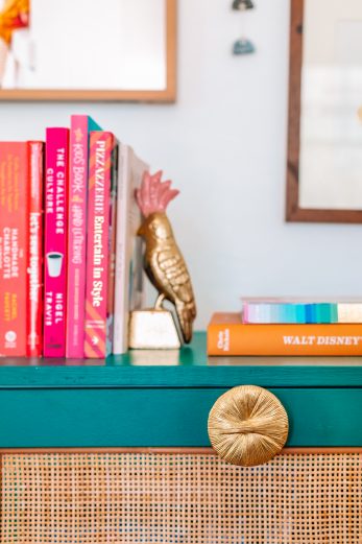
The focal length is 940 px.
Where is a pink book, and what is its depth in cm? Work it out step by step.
Location: (76, 232)
Endpoints: (74, 357), (80, 115)
Span in pixels = sqrt((80 - 74)^2 + (357 - 115)^2) = 242 px
Real span: about 24.8 cm
Distance = focal length * real span / span in pixels = 940 * 24.8 / 242 = 96.3 cm
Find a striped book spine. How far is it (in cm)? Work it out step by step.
Location: (97, 243)
Endpoints: (95, 356), (101, 133)
Span in pixels = sqrt((101 - 95)^2 + (356 - 133)^2) = 223 px
Real span: about 22.9 cm
Distance = focal length * real span / span in pixels = 940 * 22.9 / 223 = 96.5 cm
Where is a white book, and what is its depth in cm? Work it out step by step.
Location: (127, 246)
Endpoints: (121, 353), (131, 148)
Span in pixels = sqrt((131 - 121)^2 + (353 - 148)^2) = 205 px
Real span: about 21.8 cm
Distance = focal length * real span / span in pixels = 940 * 21.8 / 205 = 100.0 cm
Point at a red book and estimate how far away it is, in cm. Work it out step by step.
Location: (54, 243)
Endpoints: (54, 356), (56, 128)
Span in pixels = sqrt((56 - 54)^2 + (356 - 128)^2) = 228 px
Real span: about 23.4 cm
Distance = focal length * real span / span in pixels = 940 * 23.4 / 228 = 96.5 cm
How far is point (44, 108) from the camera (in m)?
1.213
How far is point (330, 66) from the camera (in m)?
1.198
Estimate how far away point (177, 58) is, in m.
1.208
